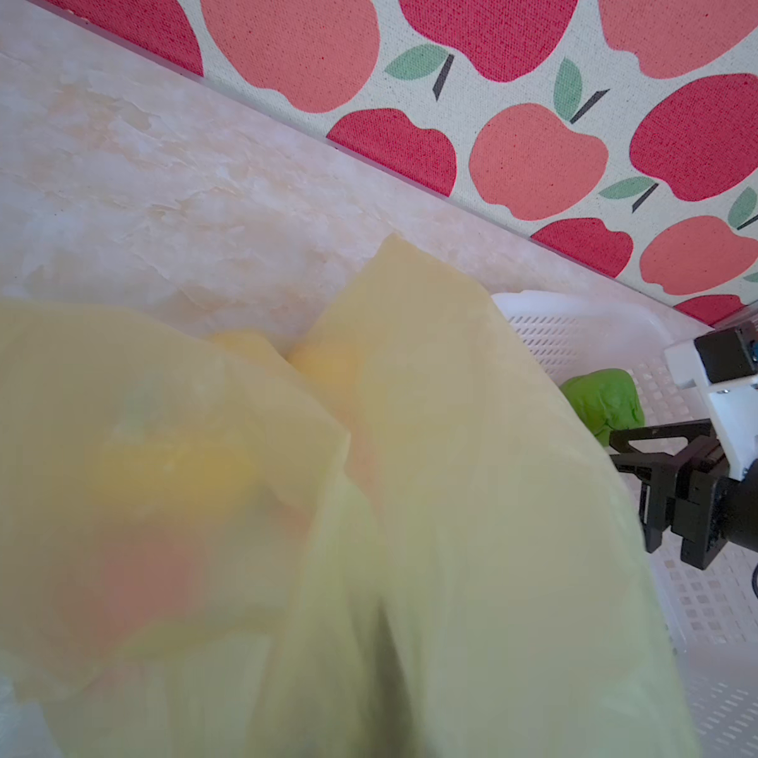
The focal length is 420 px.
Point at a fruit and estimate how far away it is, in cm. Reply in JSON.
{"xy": [300, 48], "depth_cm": 46.1}
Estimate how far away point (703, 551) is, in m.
0.281
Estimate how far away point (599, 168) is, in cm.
56.3
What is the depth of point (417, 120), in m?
0.520
